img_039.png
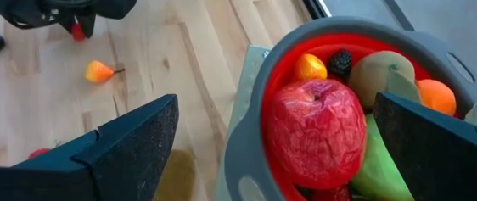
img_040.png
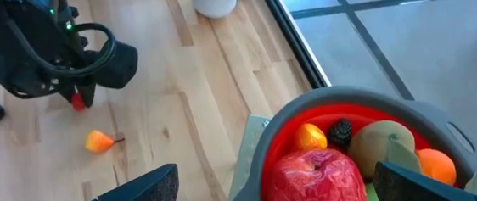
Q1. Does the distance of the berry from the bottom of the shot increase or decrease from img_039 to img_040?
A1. Decrease

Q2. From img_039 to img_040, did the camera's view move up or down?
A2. Up

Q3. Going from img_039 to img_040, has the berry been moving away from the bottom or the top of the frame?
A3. The top

